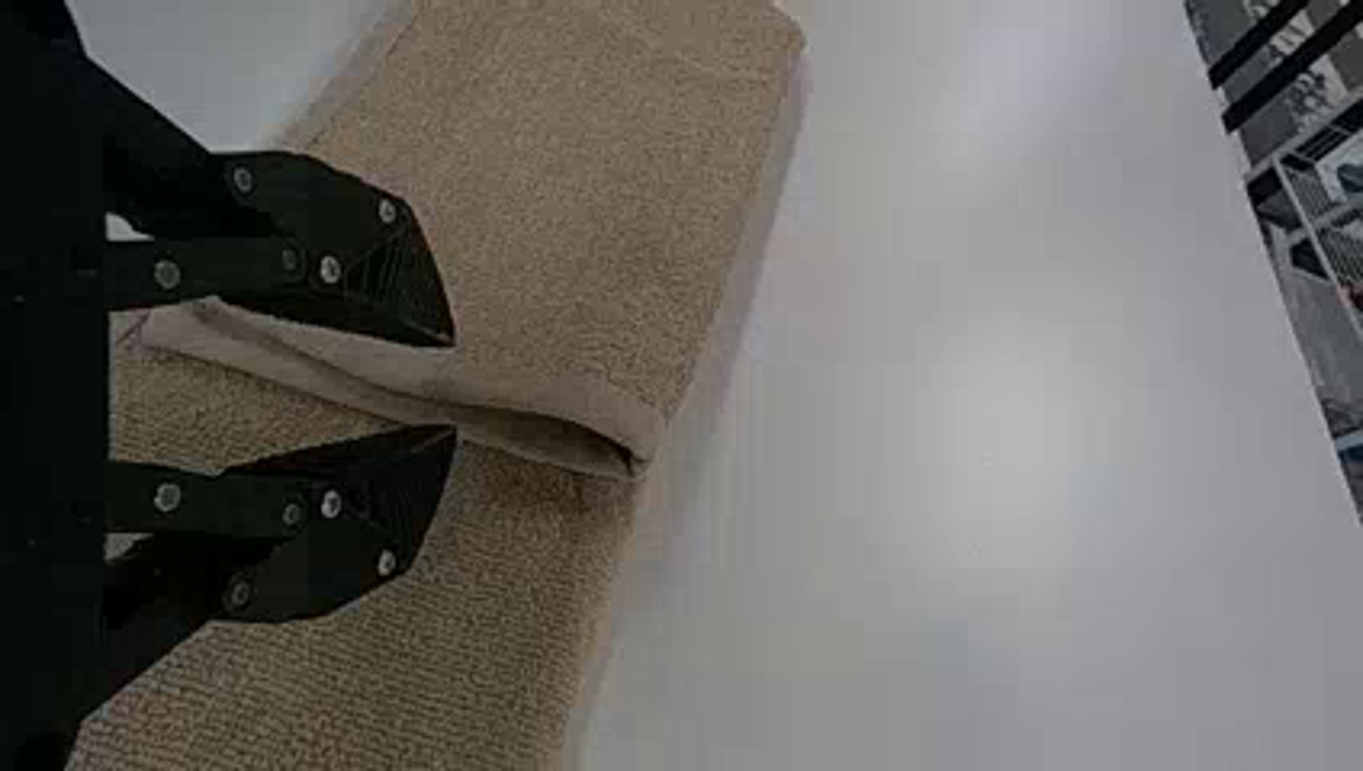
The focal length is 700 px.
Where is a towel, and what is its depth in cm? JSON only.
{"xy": [560, 120], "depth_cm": 32.0}
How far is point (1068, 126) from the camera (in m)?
0.46
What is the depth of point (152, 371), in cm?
22.0
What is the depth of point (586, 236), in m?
0.29
